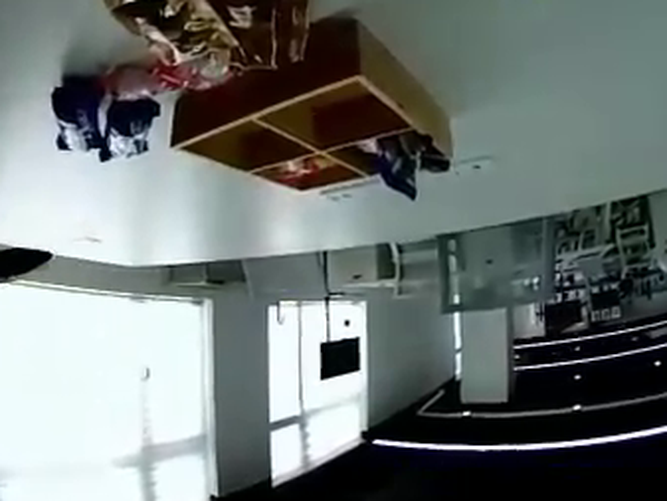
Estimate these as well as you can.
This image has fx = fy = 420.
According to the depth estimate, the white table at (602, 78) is 0.33 m from the camera.
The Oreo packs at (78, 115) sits 0.29 m from the camera.
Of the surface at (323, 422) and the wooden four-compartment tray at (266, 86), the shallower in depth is the wooden four-compartment tray at (266, 86).
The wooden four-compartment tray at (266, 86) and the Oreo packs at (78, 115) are 0.17 m apart.
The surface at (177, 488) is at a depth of 2.57 m.
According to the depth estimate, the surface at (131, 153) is 0.39 m from the camera.
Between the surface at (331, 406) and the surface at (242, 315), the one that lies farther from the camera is the surface at (331, 406).
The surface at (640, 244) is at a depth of 4.36 m.
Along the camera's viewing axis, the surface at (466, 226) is 1.09 m out.
